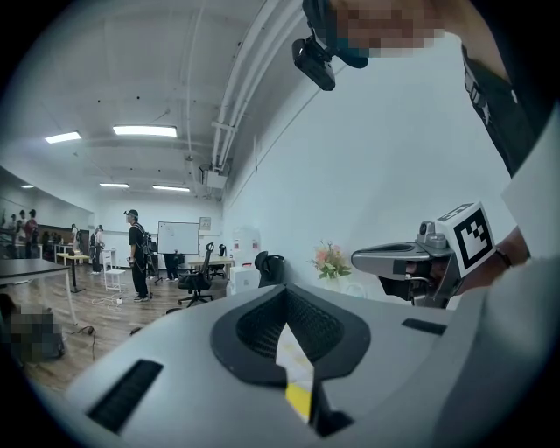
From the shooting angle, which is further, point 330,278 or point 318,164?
point 318,164

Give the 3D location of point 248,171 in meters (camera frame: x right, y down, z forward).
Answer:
(-0.516, -0.782, 1.987)

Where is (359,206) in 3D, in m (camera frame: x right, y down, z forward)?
(0.336, -0.059, 0.525)

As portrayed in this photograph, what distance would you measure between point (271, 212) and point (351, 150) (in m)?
0.877

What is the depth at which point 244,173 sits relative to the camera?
2.226 metres

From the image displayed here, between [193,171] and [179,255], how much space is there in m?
2.429

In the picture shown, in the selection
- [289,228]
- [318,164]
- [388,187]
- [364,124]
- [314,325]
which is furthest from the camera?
[289,228]

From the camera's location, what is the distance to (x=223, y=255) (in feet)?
12.285

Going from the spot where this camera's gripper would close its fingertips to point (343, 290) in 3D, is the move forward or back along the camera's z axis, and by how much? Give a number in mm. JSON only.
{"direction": "forward", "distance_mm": 352}

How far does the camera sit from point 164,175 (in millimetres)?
3257

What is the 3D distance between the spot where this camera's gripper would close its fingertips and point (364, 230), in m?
0.517

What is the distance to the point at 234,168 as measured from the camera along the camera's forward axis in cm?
295.8

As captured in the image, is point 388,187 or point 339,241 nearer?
point 388,187

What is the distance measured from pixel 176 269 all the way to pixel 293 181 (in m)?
4.071

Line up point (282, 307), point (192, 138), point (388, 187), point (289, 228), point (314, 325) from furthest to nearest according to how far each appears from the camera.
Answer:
point (192, 138)
point (289, 228)
point (388, 187)
point (282, 307)
point (314, 325)

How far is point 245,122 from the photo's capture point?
2184 mm

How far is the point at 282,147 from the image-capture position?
3.717ft

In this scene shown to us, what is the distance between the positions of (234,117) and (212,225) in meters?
4.150

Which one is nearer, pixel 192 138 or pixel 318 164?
pixel 318 164

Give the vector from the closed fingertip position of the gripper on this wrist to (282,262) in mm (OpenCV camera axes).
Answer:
(-4, 223, 725)

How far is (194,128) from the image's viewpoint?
7.037ft

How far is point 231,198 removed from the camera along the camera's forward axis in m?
3.228

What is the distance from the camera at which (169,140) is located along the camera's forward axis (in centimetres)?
219.1

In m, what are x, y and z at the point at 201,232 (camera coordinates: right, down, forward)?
(-2.942, 0.439, 4.435)

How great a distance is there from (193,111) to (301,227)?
289.1 centimetres

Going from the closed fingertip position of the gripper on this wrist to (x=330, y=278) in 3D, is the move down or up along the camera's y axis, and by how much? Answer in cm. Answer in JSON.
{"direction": "down", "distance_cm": 19.0}

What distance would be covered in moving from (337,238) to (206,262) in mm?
2322
